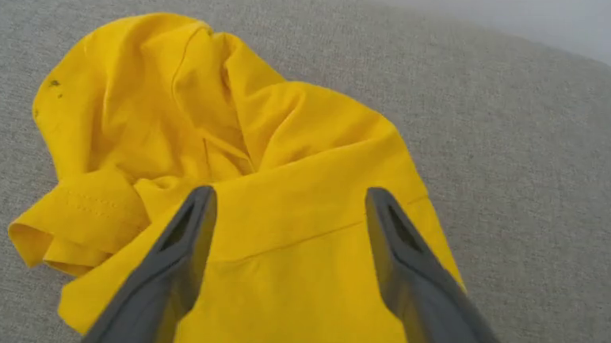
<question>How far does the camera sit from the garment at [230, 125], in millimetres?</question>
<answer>In this image, the depth of the garment at [230, 125] is roughly 188 mm.</answer>
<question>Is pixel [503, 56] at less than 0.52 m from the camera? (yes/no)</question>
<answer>yes</answer>
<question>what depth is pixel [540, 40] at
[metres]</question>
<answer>The estimated depth of pixel [540, 40] from the camera is 0.438 m.</answer>
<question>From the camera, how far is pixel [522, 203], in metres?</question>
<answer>Pixel [522, 203] sits 0.245 m from the camera.</answer>
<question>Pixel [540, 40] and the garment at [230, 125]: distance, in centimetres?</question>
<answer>The 3D distance between pixel [540, 40] and the garment at [230, 125] comes to 41.1 cm.</answer>
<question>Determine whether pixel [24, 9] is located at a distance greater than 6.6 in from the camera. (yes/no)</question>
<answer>yes</answer>
